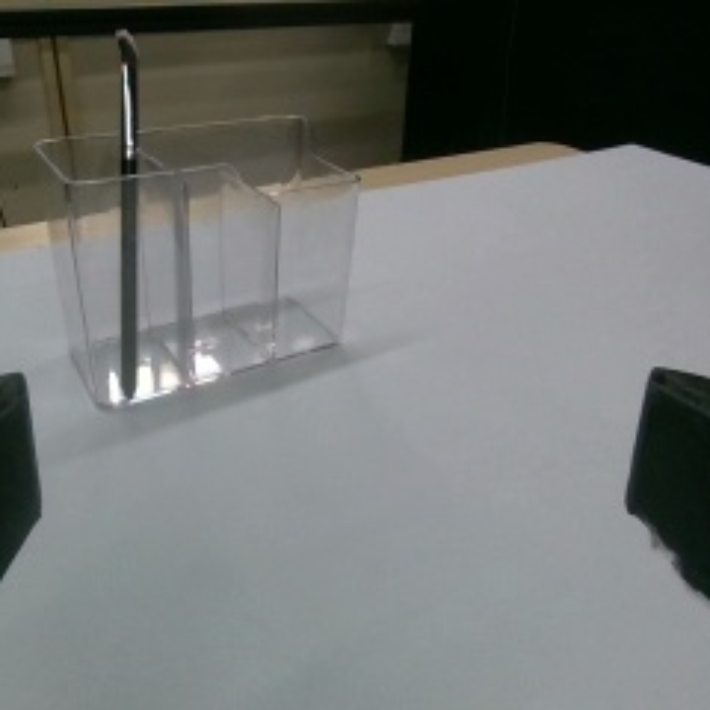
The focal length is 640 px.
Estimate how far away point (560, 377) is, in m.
0.310
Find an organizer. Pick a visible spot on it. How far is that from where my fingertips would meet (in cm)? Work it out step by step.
Where the fingertips would meet: pixel (325, 397), depth: about 11.4 cm
Organizer: pixel (244, 205), depth: about 25.7 cm
Forward = object depth - fingertip depth = 25.7 - 11.4 = 14.3 cm
Right of the fingertips: about -2.0 cm
Down from the fingertips: about -6.7 cm
Straight-line distance = sqrt(forward^2 + right^2 + down^2) = sqrt(14.3^2 + (-2.0)^2 + (-6.7)^2) = 15.9 cm
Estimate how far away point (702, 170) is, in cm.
59.8
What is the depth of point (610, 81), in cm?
123.1
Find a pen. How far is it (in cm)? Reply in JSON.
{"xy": [128, 48], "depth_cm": 27.2}
